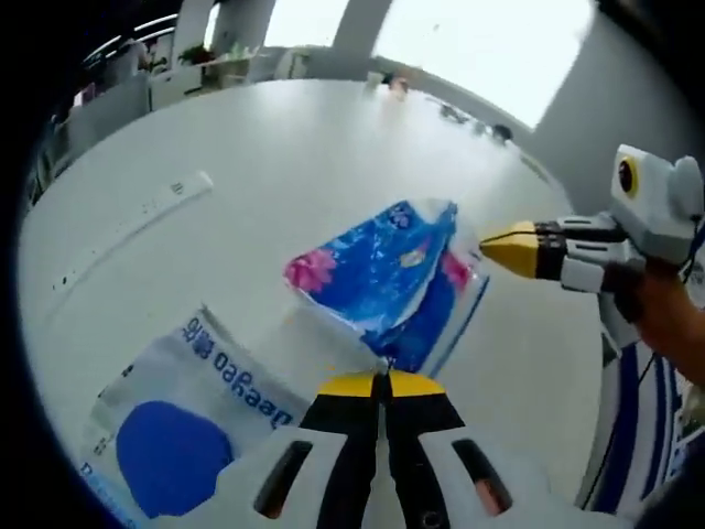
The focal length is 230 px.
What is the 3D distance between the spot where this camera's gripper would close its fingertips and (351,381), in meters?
0.03

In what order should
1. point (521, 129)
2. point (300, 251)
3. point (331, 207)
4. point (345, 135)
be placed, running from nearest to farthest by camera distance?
1. point (300, 251)
2. point (331, 207)
3. point (345, 135)
4. point (521, 129)

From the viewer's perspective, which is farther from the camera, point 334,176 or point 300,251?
point 334,176

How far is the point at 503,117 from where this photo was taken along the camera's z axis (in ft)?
4.57

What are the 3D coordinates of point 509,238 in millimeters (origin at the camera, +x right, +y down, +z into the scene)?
(100, -25, 152)

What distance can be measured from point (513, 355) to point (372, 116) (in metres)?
0.57

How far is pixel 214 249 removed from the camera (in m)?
0.17

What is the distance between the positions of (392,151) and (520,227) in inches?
11.38

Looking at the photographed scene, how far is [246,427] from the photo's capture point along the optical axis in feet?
0.31

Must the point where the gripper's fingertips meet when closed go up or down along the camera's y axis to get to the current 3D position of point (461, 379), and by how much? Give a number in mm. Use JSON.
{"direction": "down", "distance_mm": 36}

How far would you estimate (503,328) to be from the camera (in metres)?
0.21

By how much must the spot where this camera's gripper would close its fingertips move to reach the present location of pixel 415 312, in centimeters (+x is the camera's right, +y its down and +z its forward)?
(2.6, -2.7, 0.6)

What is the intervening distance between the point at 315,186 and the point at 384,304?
183 mm

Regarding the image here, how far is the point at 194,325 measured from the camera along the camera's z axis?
11.2 centimetres

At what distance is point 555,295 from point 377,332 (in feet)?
1.06

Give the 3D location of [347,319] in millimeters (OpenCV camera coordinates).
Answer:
(-14, 25, 121)

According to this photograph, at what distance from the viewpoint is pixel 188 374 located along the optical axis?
98 millimetres

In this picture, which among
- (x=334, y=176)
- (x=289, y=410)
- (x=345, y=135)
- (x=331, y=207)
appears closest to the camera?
(x=289, y=410)

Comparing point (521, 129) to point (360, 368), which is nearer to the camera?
point (360, 368)

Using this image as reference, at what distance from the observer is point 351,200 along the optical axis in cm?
25.3

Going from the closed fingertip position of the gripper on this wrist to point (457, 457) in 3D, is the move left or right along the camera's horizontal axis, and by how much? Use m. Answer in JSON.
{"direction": "right", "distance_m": 0.026}

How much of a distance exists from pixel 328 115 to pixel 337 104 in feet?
0.41

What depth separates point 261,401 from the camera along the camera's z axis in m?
0.10

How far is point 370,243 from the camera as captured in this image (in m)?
0.15

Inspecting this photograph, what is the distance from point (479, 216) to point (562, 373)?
254 millimetres

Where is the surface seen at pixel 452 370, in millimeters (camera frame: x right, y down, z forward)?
(62, 79, 167)

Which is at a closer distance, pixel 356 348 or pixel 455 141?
pixel 356 348
